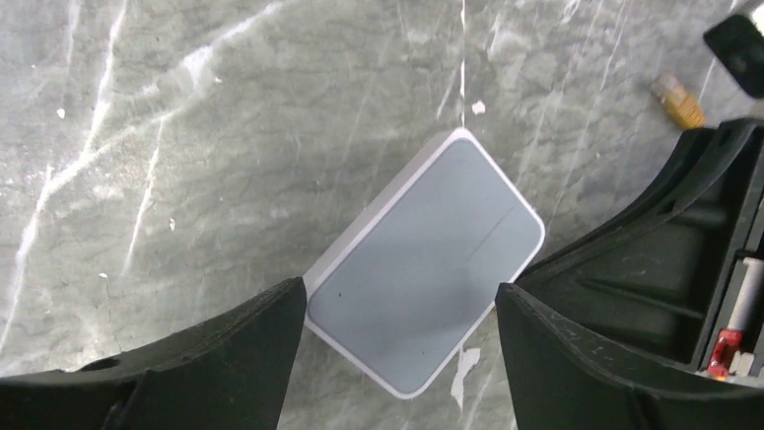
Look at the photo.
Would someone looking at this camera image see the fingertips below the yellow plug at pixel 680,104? Yes.
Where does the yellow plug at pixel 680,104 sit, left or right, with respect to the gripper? Right.
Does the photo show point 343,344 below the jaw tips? Yes.
